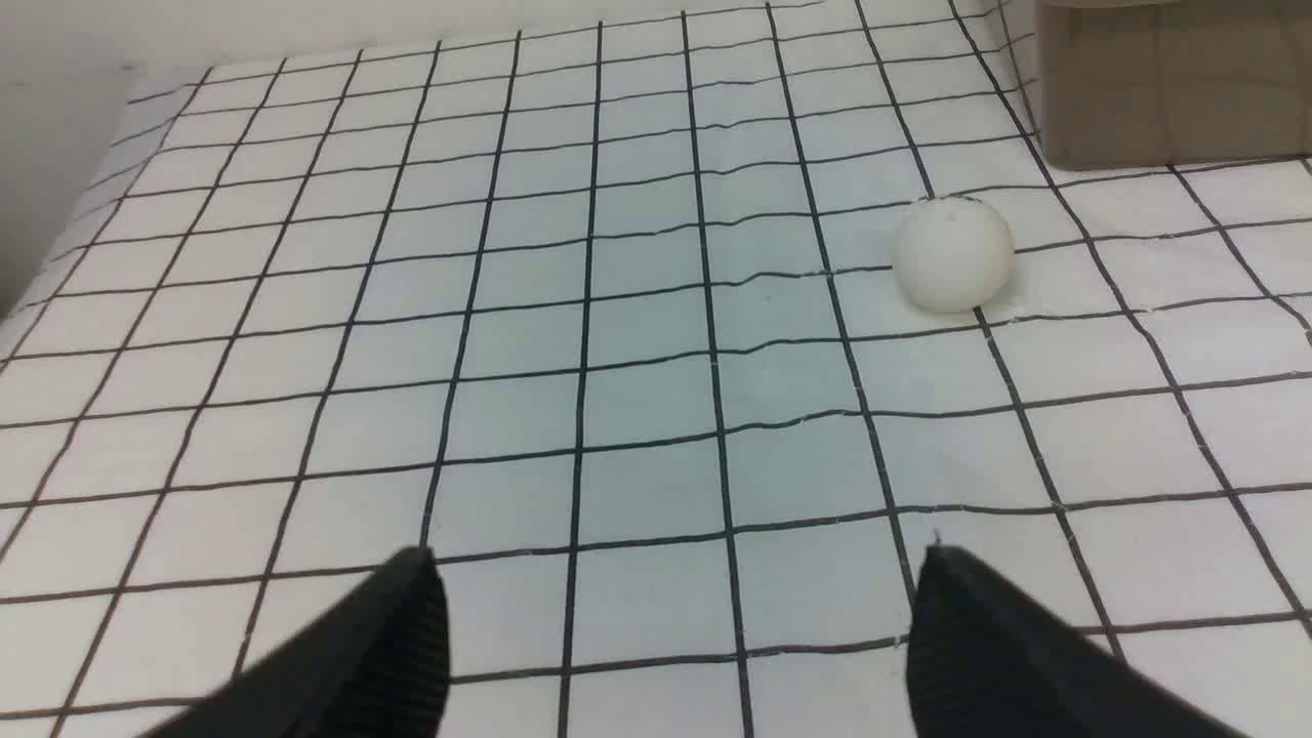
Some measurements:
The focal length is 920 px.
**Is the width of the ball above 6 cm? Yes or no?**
no

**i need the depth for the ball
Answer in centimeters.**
31.1 cm

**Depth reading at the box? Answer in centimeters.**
34.3 cm

